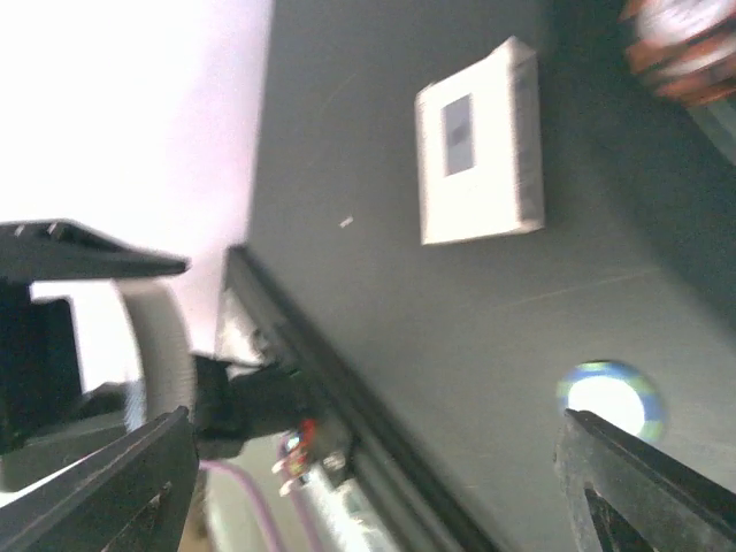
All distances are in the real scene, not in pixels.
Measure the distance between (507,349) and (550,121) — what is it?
11.8cm

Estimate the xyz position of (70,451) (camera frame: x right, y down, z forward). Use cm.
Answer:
(-12.3, 7.3, 18.7)

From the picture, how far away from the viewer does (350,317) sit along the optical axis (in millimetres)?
384

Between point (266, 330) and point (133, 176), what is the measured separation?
27.2 cm

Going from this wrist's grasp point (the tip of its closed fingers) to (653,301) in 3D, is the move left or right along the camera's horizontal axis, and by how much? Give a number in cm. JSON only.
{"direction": "right", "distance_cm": 11.4}

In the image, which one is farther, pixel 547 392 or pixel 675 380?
pixel 547 392

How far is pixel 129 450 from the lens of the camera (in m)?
0.07

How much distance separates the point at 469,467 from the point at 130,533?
22.9cm

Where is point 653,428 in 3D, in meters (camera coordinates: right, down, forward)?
(0.117, 0.061, 0.179)

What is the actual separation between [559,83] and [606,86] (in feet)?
0.08

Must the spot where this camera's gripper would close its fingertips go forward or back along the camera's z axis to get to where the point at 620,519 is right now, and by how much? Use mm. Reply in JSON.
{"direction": "back", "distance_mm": 20}

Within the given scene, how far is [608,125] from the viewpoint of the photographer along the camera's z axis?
190mm

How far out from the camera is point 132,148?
1.863 feet

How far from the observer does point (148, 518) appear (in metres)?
0.08

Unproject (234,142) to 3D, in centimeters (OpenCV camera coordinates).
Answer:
(-18.1, -18.9, 62.7)

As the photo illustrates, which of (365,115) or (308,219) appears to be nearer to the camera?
(365,115)

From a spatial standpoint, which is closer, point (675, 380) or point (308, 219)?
point (675, 380)

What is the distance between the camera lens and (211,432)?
14.39 inches

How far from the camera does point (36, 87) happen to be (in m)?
0.50

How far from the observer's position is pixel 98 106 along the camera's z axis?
0.53 meters

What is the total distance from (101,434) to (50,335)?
5.5 centimetres

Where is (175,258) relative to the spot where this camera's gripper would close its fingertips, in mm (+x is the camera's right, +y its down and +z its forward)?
(-87, -42, 104)

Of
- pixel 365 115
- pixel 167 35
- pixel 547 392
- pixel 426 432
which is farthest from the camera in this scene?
pixel 167 35

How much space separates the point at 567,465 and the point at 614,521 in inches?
0.49

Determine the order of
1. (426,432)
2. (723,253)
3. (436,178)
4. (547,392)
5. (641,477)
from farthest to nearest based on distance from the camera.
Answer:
(426,432) > (436,178) > (547,392) > (723,253) > (641,477)

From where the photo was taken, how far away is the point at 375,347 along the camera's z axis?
354 millimetres

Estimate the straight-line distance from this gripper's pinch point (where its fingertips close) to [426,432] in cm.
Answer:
22.4
